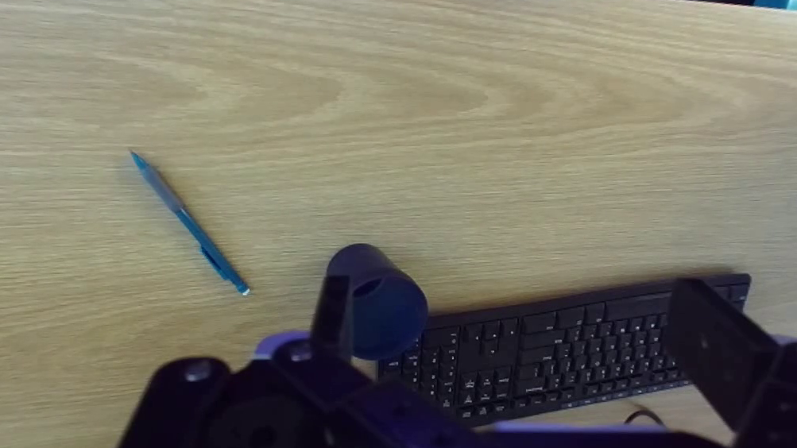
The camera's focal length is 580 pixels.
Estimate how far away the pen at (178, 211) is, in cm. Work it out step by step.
Real size ≈ 14.3 cm
Endpoints: (132, 151), (244, 295)
Size in pixels = sqrt((244 - 132)^2 + (295 - 151)^2) = 182 px
Depth = focal length * real size / size in pixels = 580 * 14.3 / 182 = 45.6 cm
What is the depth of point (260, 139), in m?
0.446
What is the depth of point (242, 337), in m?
0.510
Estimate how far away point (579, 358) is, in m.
0.601
